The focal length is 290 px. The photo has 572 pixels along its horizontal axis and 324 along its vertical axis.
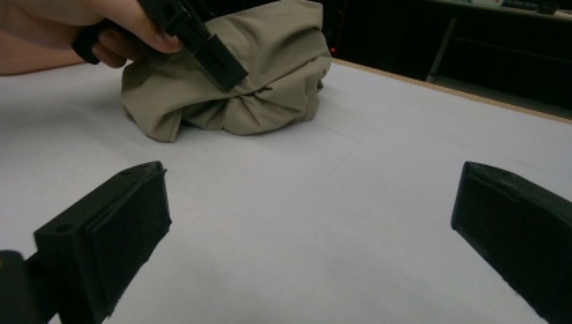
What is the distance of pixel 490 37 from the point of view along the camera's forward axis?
4.170 ft

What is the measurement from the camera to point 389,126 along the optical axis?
300mm

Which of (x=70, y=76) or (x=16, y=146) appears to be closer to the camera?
(x=16, y=146)

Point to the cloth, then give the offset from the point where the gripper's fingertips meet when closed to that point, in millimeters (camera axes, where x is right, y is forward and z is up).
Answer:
(250, 81), offset (-38, 133, 73)

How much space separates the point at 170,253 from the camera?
0.498ft

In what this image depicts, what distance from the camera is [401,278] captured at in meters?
0.152

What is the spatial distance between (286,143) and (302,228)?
0.096 metres

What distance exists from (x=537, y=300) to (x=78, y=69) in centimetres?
43.8

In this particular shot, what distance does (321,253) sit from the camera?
6.34 inches

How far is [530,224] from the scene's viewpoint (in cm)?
6.7

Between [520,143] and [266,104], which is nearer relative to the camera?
[266,104]

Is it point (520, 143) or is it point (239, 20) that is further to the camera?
point (520, 143)

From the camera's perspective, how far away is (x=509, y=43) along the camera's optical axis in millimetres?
1245

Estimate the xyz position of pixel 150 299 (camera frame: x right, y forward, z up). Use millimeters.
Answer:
(-61, 131, -62)

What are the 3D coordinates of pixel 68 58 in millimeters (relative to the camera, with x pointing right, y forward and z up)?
(-258, 345, 122)

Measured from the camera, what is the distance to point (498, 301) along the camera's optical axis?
14.7 centimetres

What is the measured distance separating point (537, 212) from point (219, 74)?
0.692ft

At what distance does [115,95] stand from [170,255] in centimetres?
22.4
